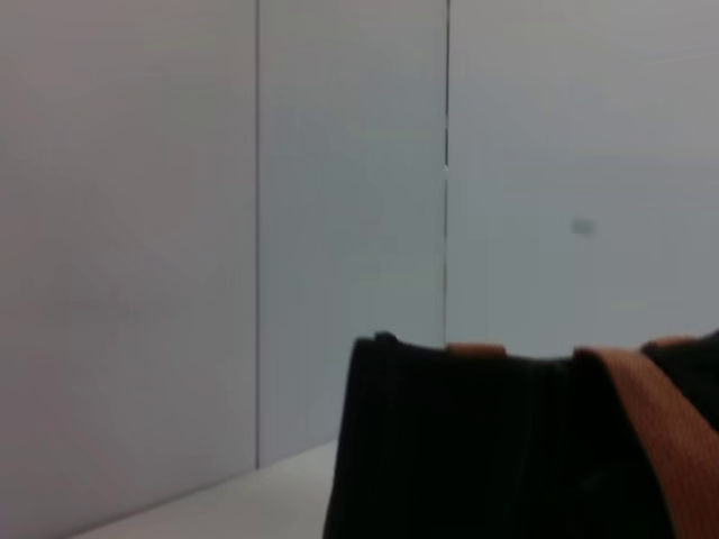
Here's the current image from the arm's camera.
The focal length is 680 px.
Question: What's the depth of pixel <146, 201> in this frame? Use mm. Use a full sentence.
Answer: The depth of pixel <146, 201> is 621 millimeters.

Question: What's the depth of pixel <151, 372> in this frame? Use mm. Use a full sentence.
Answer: The depth of pixel <151, 372> is 627 millimeters.

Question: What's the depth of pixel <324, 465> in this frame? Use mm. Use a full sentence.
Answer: The depth of pixel <324, 465> is 769 millimeters.

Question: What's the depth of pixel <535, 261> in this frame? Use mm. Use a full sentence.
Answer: The depth of pixel <535, 261> is 1029 millimeters.

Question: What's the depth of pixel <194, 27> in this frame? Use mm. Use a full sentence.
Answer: The depth of pixel <194, 27> is 665 millimeters.

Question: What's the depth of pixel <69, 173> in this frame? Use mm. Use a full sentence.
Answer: The depth of pixel <69, 173> is 559 millimeters.

